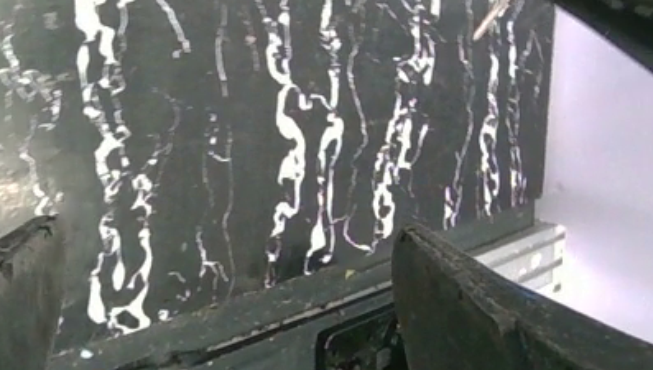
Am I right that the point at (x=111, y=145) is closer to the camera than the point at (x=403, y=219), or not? yes
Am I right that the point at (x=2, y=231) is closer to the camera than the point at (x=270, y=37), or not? yes
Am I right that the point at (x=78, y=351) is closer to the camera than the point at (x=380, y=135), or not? yes
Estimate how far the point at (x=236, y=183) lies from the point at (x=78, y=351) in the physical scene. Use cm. 13.6
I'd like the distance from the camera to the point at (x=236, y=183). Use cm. 44.0
